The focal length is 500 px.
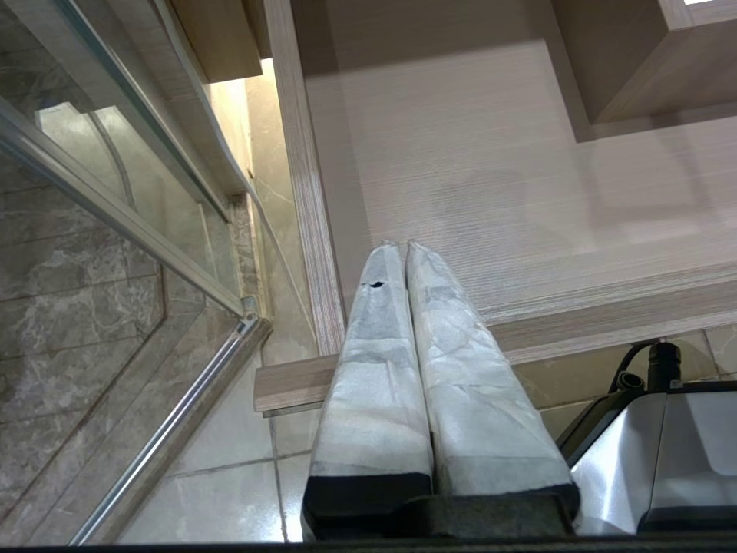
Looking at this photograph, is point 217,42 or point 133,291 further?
point 133,291

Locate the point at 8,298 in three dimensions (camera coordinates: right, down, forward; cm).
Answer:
(-45.0, 2.7, 59.6)

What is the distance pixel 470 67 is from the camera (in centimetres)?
45.9

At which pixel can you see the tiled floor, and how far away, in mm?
(236, 476), 568 mm

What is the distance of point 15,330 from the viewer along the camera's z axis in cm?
58.4

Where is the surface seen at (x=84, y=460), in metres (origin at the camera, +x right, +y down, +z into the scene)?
(-0.324, 0.209, 0.545)

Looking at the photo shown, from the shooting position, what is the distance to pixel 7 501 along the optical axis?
53.3cm

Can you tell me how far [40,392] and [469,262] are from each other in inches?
20.25

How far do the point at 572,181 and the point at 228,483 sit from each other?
487mm

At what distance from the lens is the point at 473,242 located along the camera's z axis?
41.7cm

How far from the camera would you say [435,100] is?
0.450 metres

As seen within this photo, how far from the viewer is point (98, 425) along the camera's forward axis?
0.559 meters

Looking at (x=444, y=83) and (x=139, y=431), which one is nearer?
(x=444, y=83)

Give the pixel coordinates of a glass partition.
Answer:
(60, 177)

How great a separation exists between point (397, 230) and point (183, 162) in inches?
8.75

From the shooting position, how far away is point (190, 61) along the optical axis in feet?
1.413

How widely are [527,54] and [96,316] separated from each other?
1.839 ft

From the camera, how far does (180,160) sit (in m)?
0.469
